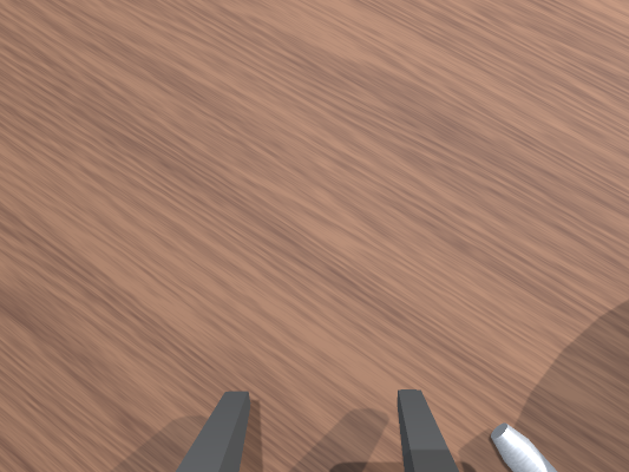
is the spot at pixel [74, 56] further away than 9 centimetres from cam
Yes
What's the camera depth reading for the spot at pixel [217, 247] (cm)? A rough figure will do.
15
What depth does the camera see the spot at pixel [387, 188] at (cm)? A rough figure will do.
14
need distance the spot at pixel [451, 271] to the plug located at [535, 470]
(Unit: cm) A rough figure will do.
6
What's the as-the-crow-flies distance from the spot at pixel [217, 247] to the spot at pixel [361, 60] (cm)? A rough figure will do.
9
For this image, is the plug located at [535, 470] less than 24 centimetres away from the camera?
Yes
The spot at pixel [74, 56] from the spot at pixel [421, 329], distance (cm)? A rough figure will do.
17
Depth of the spot at pixel [210, 270] from the viewer (cm)? A rough figure will do.
15
